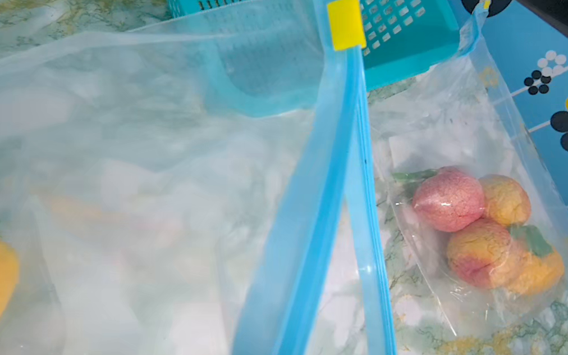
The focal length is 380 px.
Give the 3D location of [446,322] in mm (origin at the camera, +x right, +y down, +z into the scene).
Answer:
(169, 143, 424)

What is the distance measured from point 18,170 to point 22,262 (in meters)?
0.064

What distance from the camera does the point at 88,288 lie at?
0.269 meters

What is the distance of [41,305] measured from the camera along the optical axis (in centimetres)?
25.2

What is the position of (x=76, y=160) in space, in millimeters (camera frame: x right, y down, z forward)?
(-167, -13, 284)

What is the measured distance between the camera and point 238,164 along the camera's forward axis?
35.1 centimetres

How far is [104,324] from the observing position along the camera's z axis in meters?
0.269

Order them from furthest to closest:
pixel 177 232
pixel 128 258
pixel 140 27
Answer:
pixel 140 27 → pixel 177 232 → pixel 128 258

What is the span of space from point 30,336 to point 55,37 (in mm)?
222

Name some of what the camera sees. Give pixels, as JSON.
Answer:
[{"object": "clear zip-top bag", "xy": [97, 155]}, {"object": "yellow slider", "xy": [346, 22]}]

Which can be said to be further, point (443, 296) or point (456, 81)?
point (456, 81)

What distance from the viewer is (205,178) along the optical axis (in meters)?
0.332

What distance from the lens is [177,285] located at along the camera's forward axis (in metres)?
0.300

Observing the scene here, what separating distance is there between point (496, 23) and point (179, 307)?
1.896 ft

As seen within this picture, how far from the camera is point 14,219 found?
255 millimetres

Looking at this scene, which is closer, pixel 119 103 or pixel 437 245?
pixel 119 103

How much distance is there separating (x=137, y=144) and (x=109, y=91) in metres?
0.050

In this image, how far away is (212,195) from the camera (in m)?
0.332
